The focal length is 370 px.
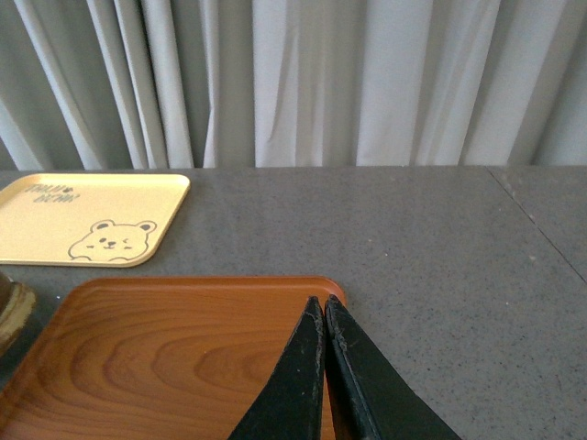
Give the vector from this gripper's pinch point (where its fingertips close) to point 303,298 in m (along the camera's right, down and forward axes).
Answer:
(0.002, 0.060, 0.306)

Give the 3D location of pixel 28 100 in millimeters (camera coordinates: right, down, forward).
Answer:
(-461, -216, 629)

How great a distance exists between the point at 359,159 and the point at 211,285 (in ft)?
1.21

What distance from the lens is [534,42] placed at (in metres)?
0.53

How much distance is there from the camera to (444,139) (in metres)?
0.62

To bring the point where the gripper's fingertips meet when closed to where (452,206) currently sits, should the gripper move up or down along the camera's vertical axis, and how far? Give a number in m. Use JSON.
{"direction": "up", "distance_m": 0.049}

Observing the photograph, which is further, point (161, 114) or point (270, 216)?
point (161, 114)

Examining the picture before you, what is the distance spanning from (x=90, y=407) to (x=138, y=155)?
1.509ft

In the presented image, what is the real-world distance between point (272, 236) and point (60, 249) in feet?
0.94

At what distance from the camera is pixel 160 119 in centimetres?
62.9

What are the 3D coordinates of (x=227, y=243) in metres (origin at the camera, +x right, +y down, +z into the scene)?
(-0.089, 0.026, 0.493)

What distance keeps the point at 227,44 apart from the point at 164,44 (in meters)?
0.09

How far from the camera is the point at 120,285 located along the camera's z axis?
42.4cm

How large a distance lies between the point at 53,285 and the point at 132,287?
4.00 inches

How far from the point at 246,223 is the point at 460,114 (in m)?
0.39

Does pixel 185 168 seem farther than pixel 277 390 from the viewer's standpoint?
Yes

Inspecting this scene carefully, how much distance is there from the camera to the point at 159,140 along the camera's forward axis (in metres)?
0.65

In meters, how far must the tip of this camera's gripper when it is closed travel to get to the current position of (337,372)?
0.02

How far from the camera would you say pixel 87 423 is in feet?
0.98

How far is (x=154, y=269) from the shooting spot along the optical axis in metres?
0.45

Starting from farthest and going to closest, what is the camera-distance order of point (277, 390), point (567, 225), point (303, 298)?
point (567, 225), point (303, 298), point (277, 390)

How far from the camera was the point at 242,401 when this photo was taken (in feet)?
1.02

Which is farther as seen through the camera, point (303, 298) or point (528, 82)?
point (528, 82)

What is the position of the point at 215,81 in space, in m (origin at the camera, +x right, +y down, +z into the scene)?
(-0.124, -0.226, 0.574)

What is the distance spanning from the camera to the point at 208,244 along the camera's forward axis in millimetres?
492

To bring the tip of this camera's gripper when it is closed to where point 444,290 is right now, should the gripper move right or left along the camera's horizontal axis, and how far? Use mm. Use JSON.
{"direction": "right", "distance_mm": 165}

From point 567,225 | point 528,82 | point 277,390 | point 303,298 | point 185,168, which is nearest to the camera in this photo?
point 277,390
